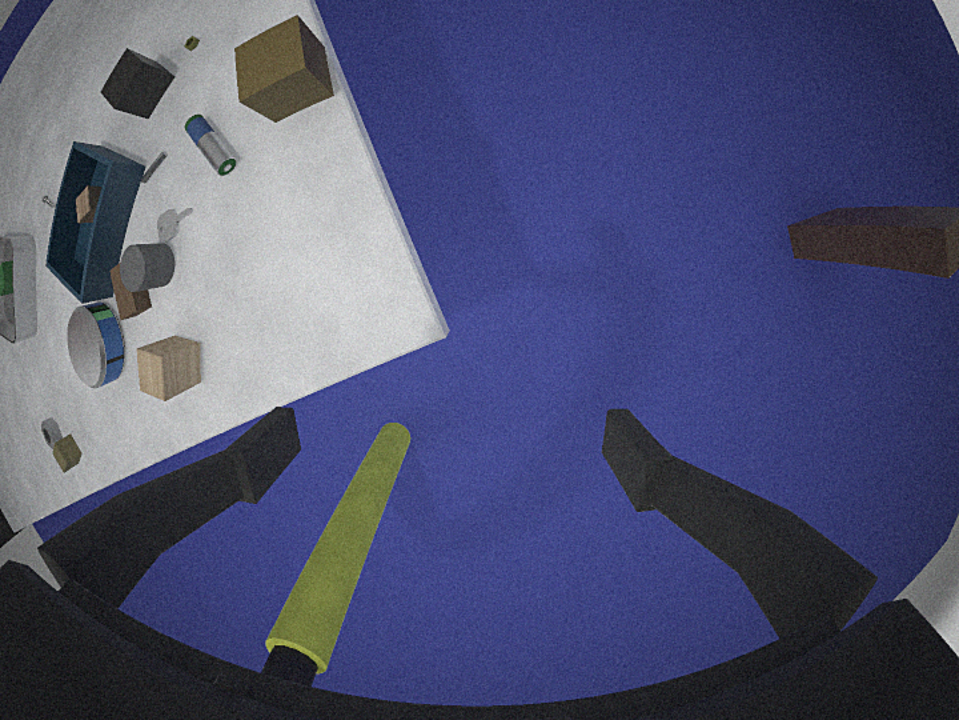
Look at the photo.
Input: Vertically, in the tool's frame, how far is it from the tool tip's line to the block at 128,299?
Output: up 45 mm
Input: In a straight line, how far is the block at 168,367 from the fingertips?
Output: 249 mm
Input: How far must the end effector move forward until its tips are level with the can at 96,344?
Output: 114 mm
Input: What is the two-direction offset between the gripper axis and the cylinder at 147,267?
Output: left 247 mm and up 69 mm
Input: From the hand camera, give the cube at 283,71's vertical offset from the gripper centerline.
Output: up 181 mm
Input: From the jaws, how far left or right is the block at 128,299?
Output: left 297 mm
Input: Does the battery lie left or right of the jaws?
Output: left
